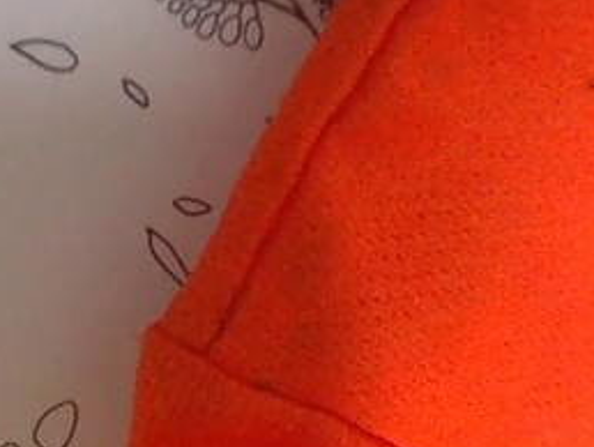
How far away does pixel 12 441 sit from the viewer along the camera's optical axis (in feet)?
0.29

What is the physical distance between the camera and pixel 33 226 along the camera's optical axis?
8.5 cm

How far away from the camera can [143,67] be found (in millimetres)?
86

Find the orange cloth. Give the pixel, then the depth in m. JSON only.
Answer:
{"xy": [588, 263], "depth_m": 0.108}

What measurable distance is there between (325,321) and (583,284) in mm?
32

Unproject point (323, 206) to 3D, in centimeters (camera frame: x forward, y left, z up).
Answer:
(9.6, -0.2, 0.2)

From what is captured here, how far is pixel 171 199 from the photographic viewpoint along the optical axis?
90 millimetres

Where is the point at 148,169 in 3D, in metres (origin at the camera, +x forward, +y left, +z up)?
(0.088, 0.015, 0.005)

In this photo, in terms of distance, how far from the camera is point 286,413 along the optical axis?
0.322 feet

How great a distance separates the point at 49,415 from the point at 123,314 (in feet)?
0.04

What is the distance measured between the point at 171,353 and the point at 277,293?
1.3cm

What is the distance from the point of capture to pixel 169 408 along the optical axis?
0.09 meters

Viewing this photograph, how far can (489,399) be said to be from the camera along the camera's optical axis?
4.23 inches

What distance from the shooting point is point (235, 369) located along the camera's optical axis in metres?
0.10

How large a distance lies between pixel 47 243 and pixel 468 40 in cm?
4.8
